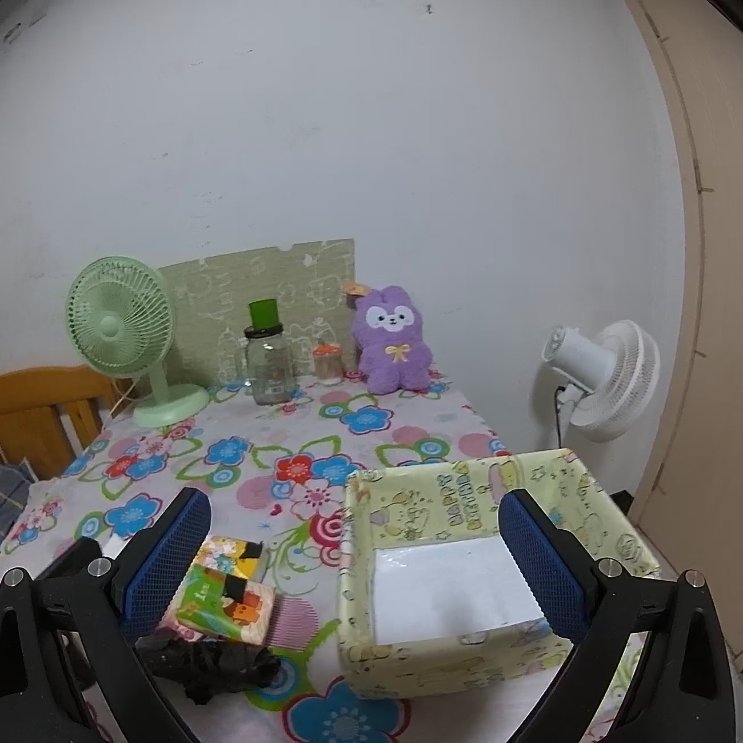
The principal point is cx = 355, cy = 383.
[request] Assuming the axes x right, y down, z forward, what is the location of the fuzzy purple plush rabbit in m relative to the camera?
[reply] (0.076, -0.057, 0.624)
